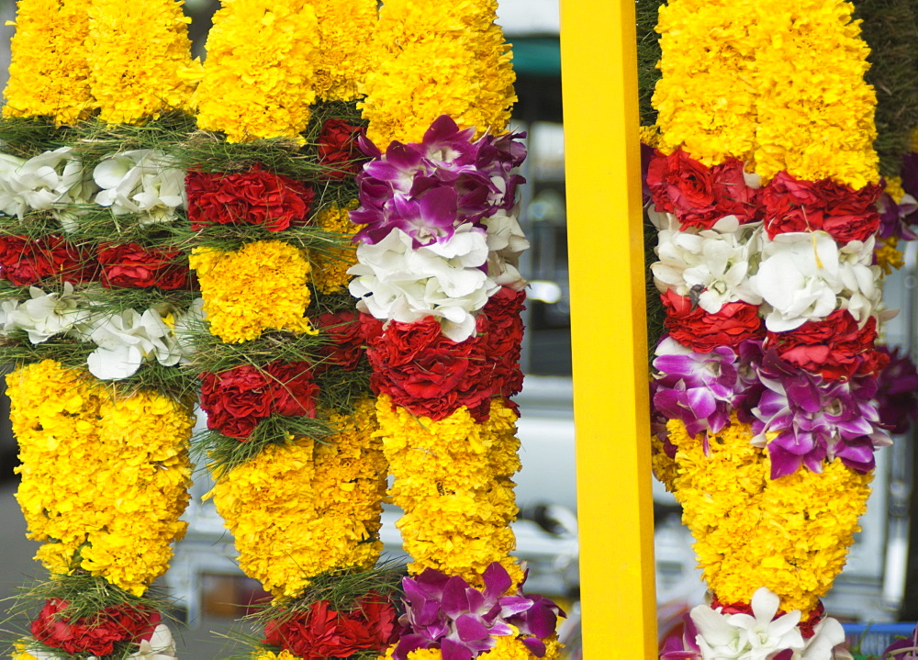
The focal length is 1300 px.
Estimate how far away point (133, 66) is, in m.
0.783
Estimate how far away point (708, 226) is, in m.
0.712
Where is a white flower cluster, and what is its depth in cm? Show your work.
Pixel: (768, 271)
Edges: (658, 256), (878, 287)
Span in the image = √((878 - 658)² + (287 - 256)²) = 222 px
Physical span ≈ 12.0 cm
Depth = focal length · physical span / span in the image = 1300 · 12.0 / 222 = 70.3 cm
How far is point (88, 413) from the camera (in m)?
0.808
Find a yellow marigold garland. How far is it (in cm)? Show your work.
Pixel: (100, 474)
Edges: (47, 360), (148, 586)
Span in the image = √((148 - 47)² + (586 - 360)²) = 248 px
Physical span ≈ 15.2 cm
Depth = focal length · physical span / span in the image = 1300 · 15.2 / 248 = 79.7 cm
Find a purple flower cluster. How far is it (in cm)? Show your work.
Pixel: (771, 405)
Edges: (654, 364), (889, 440)
Span in the image = √((889 - 654)² + (440 - 364)²) = 247 px
Physical span ≈ 13.4 cm
Depth = focal length · physical span / span in the image = 1300 · 13.4 / 247 = 70.5 cm
